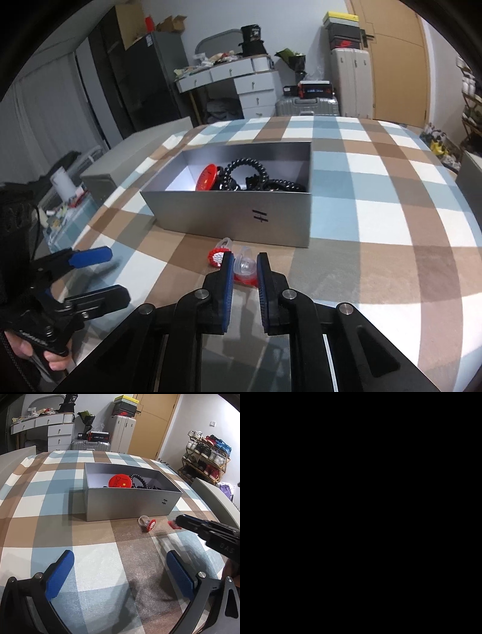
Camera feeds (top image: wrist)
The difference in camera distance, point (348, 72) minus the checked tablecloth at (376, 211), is 0.771 m.
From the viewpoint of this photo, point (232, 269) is 0.105 m away.
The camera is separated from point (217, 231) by 0.188 m.
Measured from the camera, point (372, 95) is 1.001 m away.
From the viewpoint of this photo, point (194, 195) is 0.160 m away.
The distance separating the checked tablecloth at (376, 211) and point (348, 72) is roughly 1.428 m.
